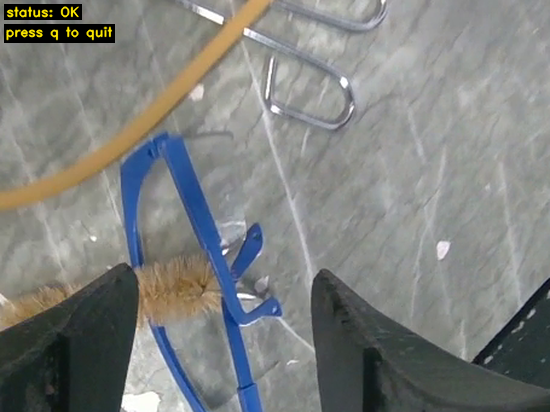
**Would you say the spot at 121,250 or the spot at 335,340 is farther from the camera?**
spot at 121,250

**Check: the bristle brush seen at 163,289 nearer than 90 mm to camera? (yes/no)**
No.

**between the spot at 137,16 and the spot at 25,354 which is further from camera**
spot at 137,16

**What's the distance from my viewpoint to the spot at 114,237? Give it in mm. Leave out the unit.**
220

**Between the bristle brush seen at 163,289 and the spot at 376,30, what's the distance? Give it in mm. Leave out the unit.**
156

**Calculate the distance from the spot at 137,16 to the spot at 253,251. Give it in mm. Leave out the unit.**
113

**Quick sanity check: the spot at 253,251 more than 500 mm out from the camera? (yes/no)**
No.

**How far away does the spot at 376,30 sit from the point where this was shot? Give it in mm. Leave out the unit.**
253

